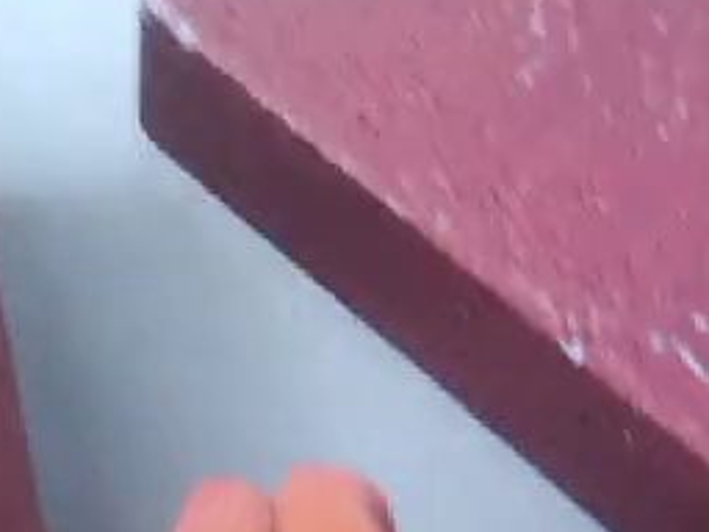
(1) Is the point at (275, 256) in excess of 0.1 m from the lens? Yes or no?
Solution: yes
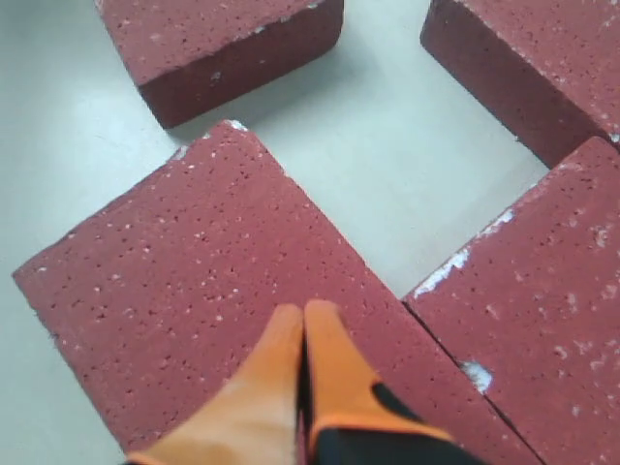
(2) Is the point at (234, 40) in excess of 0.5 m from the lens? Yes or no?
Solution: no
